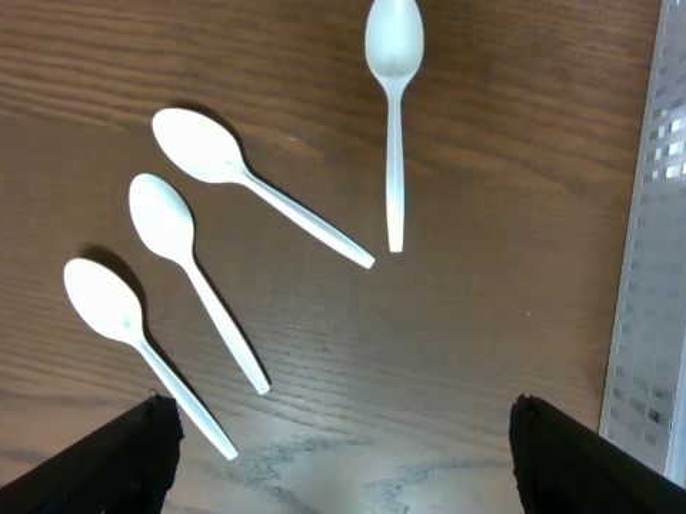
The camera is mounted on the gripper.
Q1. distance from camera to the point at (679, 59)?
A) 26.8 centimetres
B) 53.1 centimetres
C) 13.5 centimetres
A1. A)

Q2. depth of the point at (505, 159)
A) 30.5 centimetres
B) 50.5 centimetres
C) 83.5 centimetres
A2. A)

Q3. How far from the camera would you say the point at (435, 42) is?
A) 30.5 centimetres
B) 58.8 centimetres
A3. A)

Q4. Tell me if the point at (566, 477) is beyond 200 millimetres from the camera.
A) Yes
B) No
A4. B)

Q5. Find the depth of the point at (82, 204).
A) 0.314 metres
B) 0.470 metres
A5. A)

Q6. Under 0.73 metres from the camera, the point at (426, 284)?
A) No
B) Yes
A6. B)

